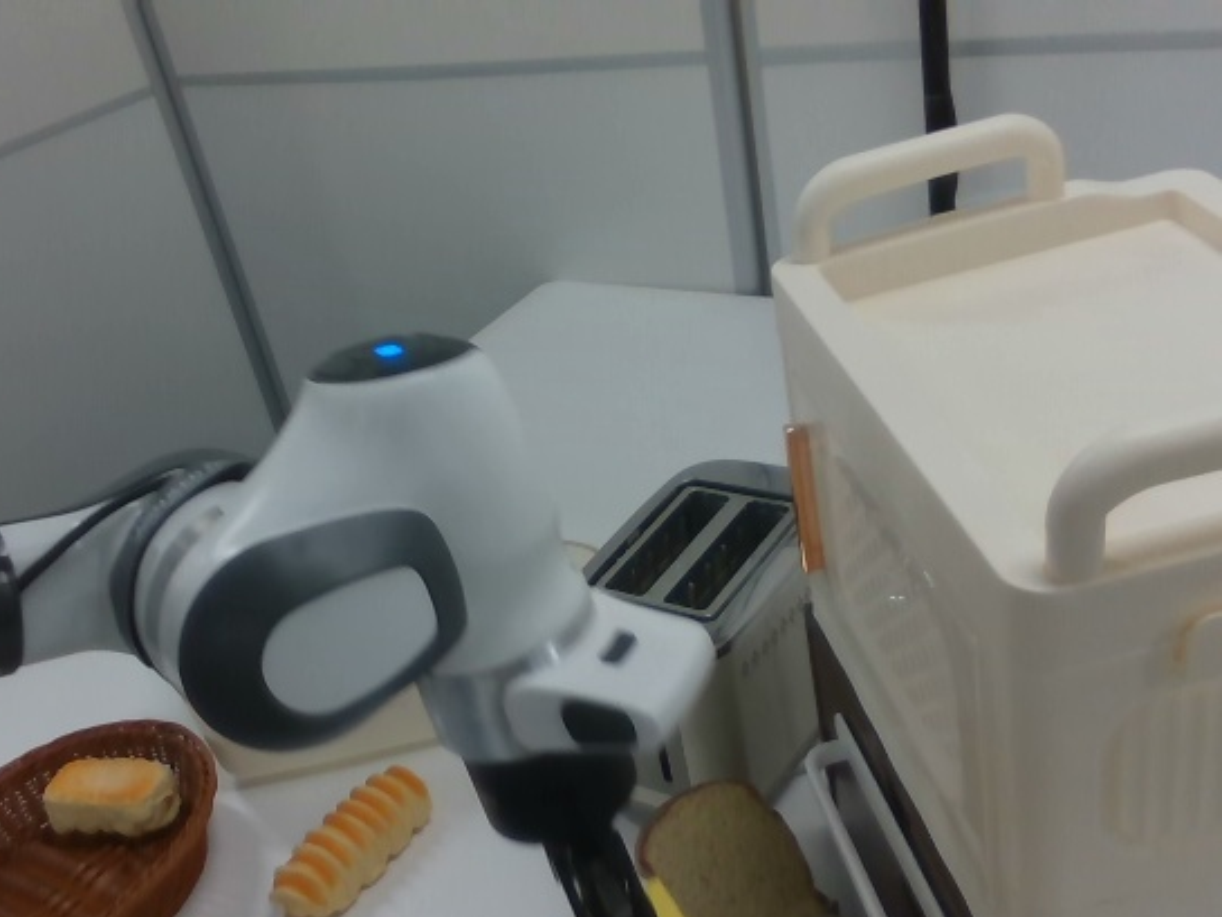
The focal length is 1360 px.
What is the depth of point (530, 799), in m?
0.60
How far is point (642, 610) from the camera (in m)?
0.59
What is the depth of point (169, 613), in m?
0.51
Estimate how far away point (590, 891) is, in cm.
61.6
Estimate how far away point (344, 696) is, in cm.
51.1
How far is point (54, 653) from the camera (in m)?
0.59
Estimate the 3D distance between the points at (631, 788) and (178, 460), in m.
0.25
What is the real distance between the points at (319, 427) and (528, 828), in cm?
21.0
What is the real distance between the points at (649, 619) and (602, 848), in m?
0.11
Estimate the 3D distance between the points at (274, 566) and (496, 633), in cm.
10.4
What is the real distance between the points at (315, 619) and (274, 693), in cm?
3.1
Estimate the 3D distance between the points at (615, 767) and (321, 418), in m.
0.21
